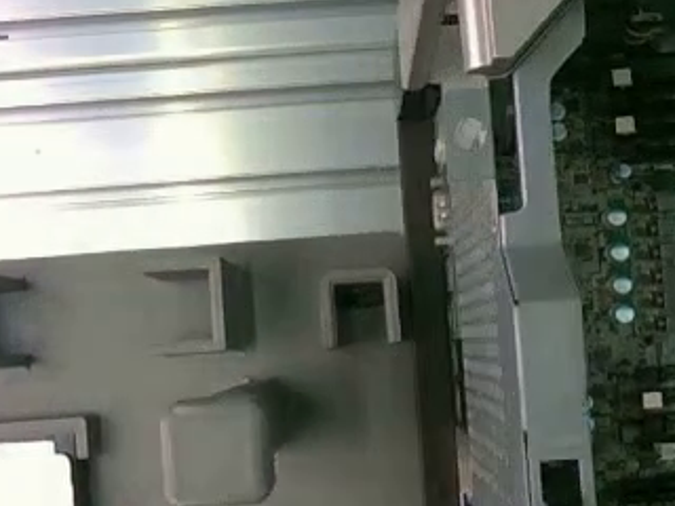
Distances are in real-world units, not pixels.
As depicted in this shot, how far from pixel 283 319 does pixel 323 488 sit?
76 millimetres

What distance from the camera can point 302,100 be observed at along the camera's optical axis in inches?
15.14

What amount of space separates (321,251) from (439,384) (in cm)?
7.8

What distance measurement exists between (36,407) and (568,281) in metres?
0.254

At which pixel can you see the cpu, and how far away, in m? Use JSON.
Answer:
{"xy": [26, 492], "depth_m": 0.350}

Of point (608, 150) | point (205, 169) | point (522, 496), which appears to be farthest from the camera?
point (205, 169)

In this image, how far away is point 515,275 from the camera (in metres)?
0.213

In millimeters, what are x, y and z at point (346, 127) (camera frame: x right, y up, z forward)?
(5, 56, 382)

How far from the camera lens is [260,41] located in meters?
0.388

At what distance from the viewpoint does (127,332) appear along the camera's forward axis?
370 mm

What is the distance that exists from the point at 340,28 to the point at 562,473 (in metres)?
0.249

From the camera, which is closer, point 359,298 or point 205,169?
point 359,298

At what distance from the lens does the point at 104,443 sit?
36.5 cm

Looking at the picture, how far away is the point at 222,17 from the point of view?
0.389m

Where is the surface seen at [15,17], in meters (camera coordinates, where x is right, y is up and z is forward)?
(-0.146, 0.107, 0.392)

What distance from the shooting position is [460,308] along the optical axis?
31.3cm

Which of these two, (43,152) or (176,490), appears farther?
(43,152)

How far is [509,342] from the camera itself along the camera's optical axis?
0.698 ft
